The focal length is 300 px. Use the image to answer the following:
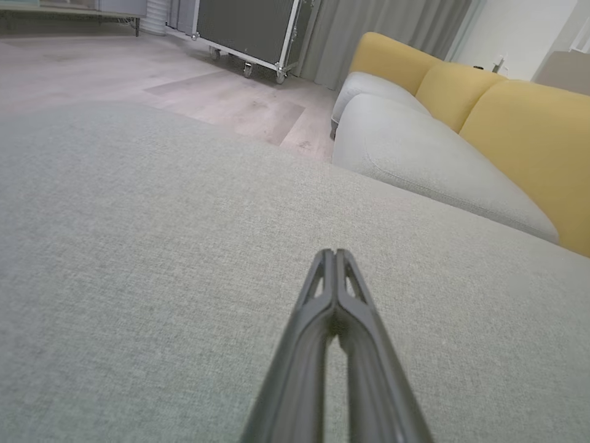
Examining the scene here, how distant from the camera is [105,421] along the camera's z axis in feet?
0.431

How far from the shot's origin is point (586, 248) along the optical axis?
0.628 m

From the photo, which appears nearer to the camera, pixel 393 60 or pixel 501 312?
pixel 501 312

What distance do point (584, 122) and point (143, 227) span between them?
3.670 ft

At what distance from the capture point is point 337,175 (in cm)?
40.5

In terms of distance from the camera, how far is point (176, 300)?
7.20 inches

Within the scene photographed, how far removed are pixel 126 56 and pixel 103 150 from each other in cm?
211.7

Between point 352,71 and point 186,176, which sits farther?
point 352,71

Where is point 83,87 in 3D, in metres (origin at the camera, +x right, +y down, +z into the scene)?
(-0.898, -0.570, 1.382)

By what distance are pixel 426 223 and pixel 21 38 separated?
7.548 ft

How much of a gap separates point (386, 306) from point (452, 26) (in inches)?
148.24

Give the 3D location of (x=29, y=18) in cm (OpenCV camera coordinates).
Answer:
(-170.3, -130.1, 206.2)

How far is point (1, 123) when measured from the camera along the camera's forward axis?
12.12 inches

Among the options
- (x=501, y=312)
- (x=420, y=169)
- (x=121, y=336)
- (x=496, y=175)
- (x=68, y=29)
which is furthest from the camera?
(x=68, y=29)

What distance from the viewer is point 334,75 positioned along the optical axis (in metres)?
3.366

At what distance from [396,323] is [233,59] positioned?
3056 mm

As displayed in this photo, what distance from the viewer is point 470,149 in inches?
39.45

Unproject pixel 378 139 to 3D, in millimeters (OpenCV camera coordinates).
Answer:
(218, -215, 771)

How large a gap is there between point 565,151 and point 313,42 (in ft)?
10.024

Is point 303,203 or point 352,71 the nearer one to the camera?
point 303,203

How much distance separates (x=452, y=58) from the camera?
2851 millimetres

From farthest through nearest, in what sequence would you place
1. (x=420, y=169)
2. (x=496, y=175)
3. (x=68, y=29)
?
(x=68, y=29) → (x=496, y=175) → (x=420, y=169)

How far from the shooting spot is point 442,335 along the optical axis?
20.7 centimetres
